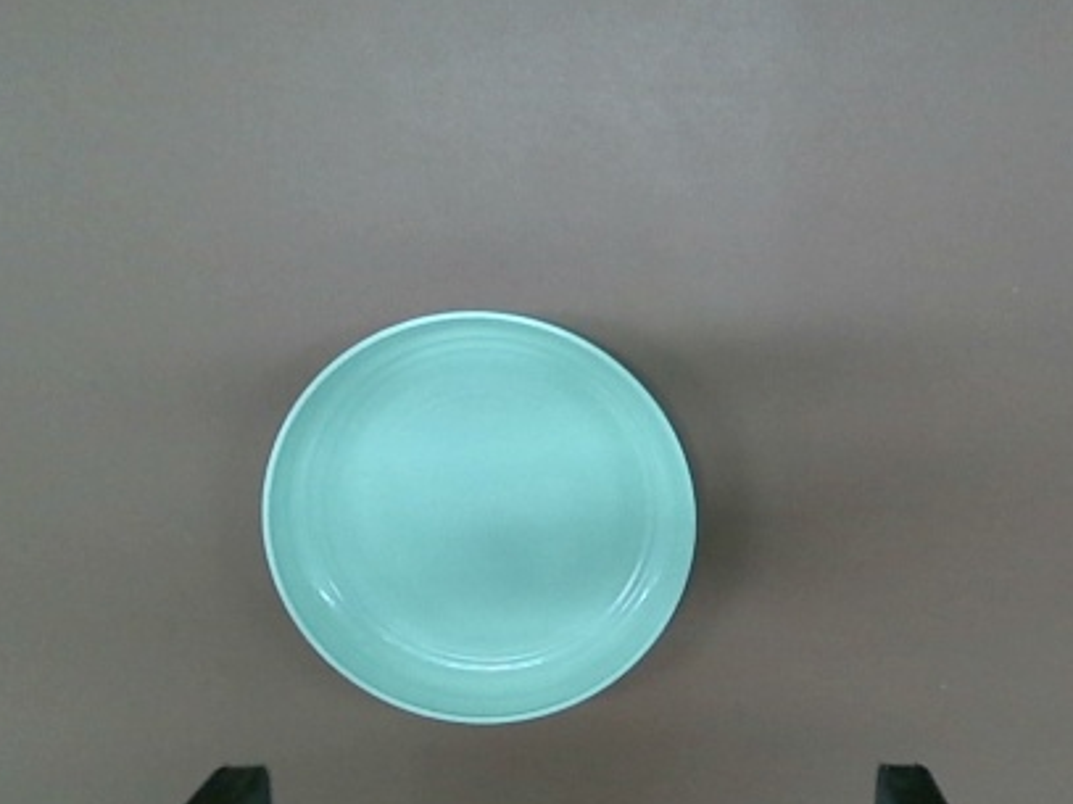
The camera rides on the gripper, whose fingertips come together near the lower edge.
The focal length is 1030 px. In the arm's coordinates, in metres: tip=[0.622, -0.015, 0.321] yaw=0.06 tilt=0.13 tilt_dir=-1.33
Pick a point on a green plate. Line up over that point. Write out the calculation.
Green plate: at (481, 512)
Where the gripper would land: (601, 388)
Gap right in the picture ≈ -0.060 m
Gap up in the picture ≈ -0.061 m
Picture right, in the arm's axes = (cos(yaw), sin(yaw)) = (cos(0.06), sin(0.06)) = (0.998, 0.060)
Picture up, in the arm's axes = (-sin(yaw), cos(yaw)) = (-0.060, 0.998)
Move = gap right × picture right + gap up × picture up = -0.060 × (0.998, 0.060) + (-0.061) × (-0.060, 0.998) = (-0.056, -0.064) m
New position = tip + move = (0.622, -0.015) + (-0.056, -0.064) = (0.566, -0.079) m
Distance to move = √((-0.056)² + (-0.064)²) = 0.085 m
Lined up to begin with (within 0.02 m)? 0.085 ≥ 0.02, so no
